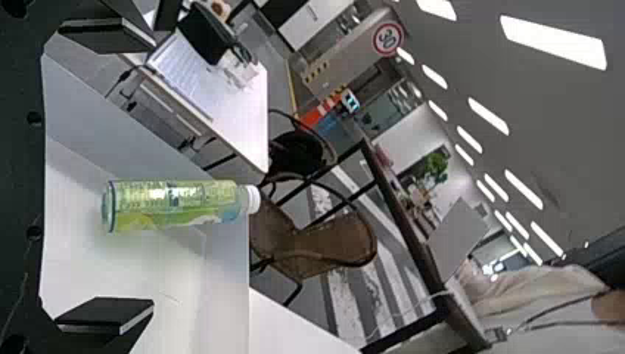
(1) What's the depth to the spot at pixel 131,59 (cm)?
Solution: Along the camera's viewing axis, the spot at pixel 131,59 is 83.7 centimeters out.
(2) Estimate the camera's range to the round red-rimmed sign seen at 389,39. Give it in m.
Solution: The estimated depth of the round red-rimmed sign seen at 389,39 from the camera is 4.439 meters.
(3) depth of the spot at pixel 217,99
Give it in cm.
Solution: The distance from the camera to the spot at pixel 217,99 is 112.8 centimeters.
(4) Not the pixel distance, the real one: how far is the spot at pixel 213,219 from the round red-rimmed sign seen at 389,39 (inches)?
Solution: The segment joining the spot at pixel 213,219 and the round red-rimmed sign seen at 389,39 has a length of 182.9 inches.
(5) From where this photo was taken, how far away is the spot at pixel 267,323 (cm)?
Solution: The spot at pixel 267,323 sits 48.5 centimeters from the camera.
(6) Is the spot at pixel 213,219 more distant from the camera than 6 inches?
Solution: yes
